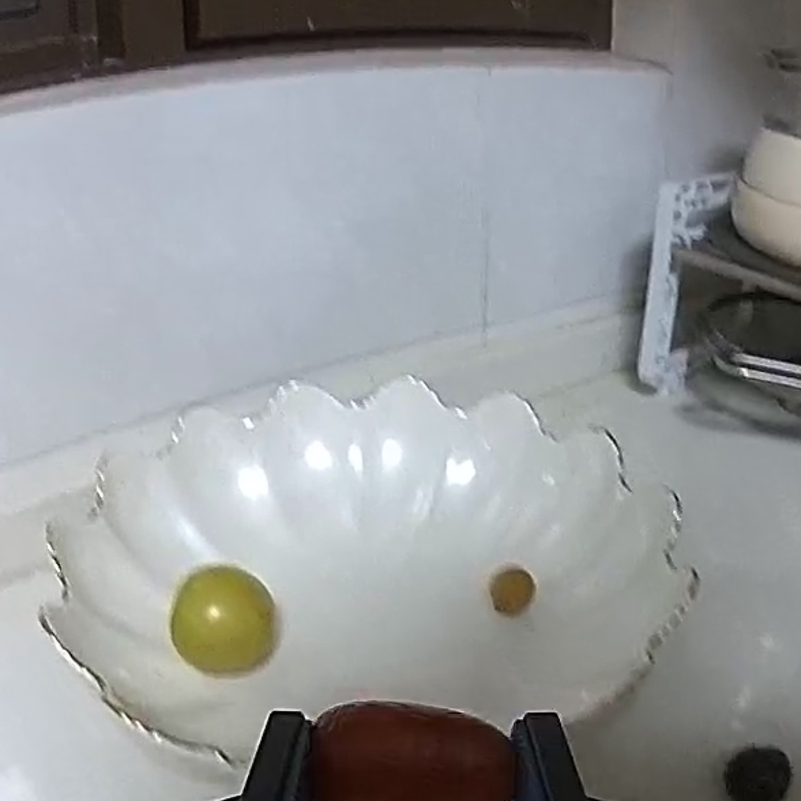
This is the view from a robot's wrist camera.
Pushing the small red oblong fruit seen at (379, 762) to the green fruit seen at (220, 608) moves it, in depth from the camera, farther
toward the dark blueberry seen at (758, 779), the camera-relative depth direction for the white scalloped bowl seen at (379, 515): closer
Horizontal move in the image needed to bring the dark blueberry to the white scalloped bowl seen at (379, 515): left.
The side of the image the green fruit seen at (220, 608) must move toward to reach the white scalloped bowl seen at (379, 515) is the right.
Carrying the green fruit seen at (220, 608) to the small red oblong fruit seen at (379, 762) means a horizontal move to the right in the frame.
